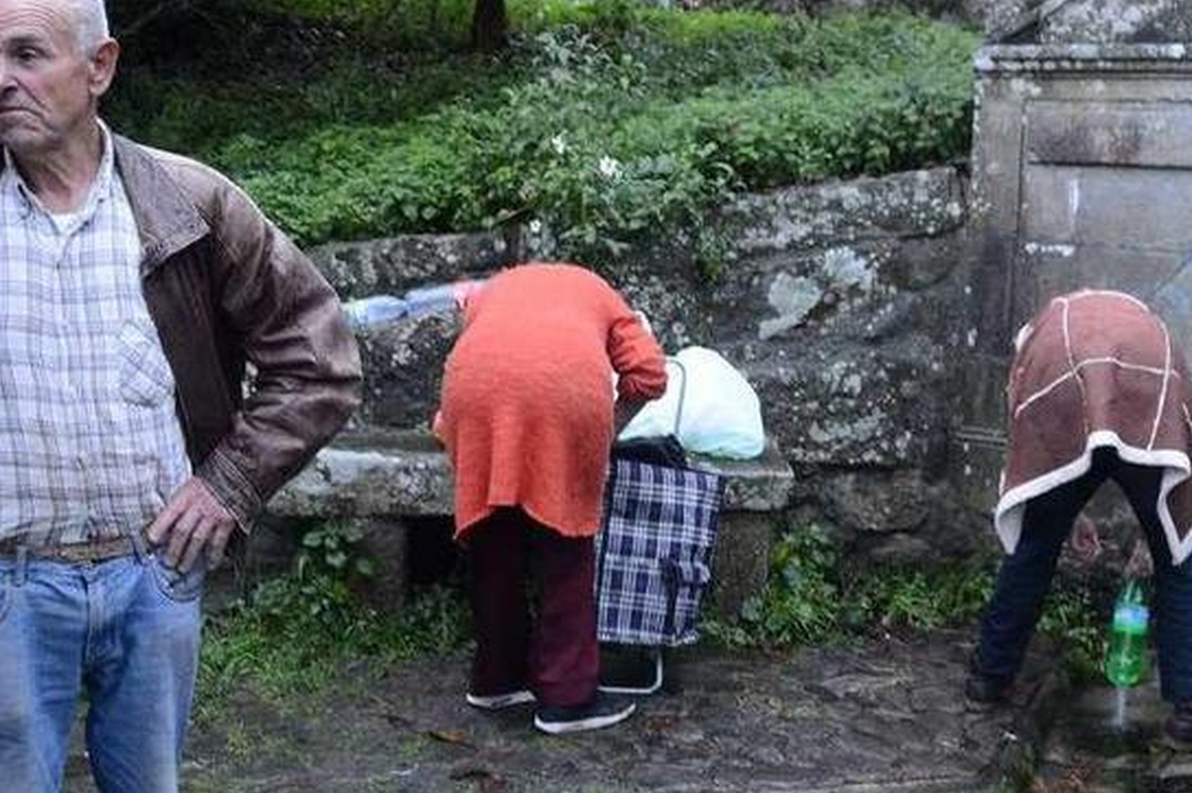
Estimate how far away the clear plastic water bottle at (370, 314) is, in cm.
680.9
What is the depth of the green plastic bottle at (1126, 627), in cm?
615.2
